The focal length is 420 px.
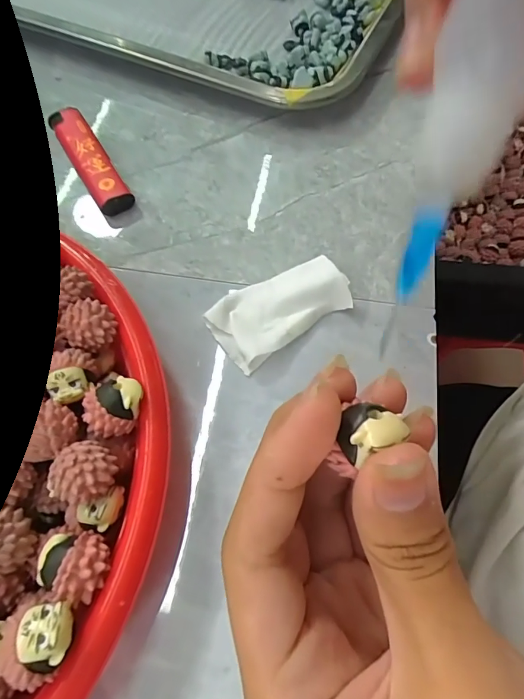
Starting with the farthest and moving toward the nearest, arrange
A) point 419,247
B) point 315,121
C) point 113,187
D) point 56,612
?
point 315,121, point 113,187, point 56,612, point 419,247

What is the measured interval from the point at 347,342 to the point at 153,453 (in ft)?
0.318

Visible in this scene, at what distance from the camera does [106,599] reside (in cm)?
12.4

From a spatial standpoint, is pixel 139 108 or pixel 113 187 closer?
pixel 113 187

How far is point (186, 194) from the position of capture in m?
0.225

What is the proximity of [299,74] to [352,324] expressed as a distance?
0.148 m

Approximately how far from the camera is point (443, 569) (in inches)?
3.47

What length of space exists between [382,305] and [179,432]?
10.9 centimetres

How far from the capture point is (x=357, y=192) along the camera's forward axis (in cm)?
22.5

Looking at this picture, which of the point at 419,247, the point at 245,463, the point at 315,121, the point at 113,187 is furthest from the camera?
the point at 315,121

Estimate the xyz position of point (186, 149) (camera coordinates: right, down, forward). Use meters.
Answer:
(-0.043, -0.114, 0.239)

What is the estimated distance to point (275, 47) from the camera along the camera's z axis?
0.272 m

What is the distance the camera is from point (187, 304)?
0.198 meters

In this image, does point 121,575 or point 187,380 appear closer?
point 121,575

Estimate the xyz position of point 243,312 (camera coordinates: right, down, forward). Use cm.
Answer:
(-0.9, -1.7, 19.2)

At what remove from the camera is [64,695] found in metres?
0.113

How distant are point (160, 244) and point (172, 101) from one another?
0.108m

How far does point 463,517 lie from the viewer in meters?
0.285

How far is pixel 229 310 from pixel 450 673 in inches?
5.80

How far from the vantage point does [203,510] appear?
6.27 inches

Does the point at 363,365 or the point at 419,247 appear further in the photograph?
the point at 363,365

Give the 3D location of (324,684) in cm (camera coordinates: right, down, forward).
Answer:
(1.3, 7.2, 8.9)

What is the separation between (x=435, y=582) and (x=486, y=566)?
8.06 inches
